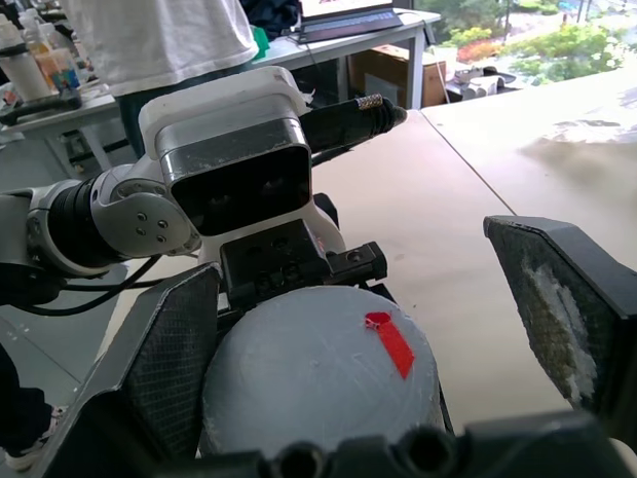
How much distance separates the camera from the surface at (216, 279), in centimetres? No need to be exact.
10

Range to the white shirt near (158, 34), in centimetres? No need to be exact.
89

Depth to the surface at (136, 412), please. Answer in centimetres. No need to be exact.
6

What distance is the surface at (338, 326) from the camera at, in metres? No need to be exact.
0.09

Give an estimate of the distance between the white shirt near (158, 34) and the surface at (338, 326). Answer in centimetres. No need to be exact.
99

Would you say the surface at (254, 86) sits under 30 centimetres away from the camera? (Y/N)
Y

